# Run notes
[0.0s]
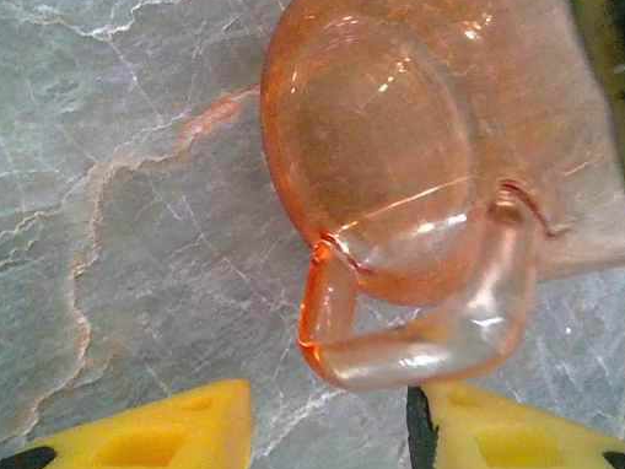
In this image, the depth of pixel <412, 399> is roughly 3.4 inches.
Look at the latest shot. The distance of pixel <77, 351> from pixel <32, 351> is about 0.3 inches.
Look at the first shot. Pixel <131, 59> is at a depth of 4.6 inches.
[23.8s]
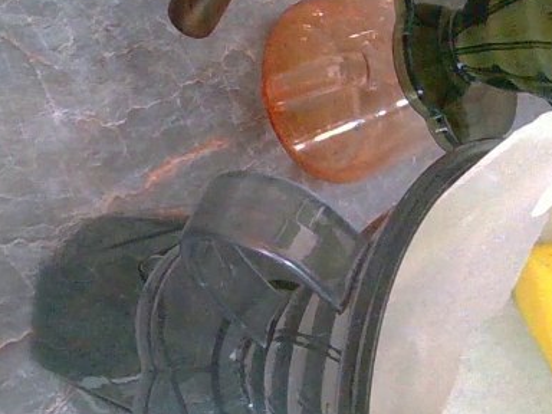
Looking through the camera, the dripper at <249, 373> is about 5.9 inches away.
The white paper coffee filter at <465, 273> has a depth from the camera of 3.3 inches.
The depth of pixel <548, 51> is 8.6 inches.
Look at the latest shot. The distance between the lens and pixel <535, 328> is 5.4 inches.
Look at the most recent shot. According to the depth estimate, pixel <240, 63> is 12.1 inches from the camera.
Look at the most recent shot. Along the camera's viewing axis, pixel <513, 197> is 3.6 inches out.
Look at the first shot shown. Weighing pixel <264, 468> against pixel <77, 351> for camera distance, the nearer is pixel <77, 351>.
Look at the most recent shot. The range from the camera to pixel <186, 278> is 6.0 inches.
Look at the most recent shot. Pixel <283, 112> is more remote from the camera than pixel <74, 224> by 2.2 inches.
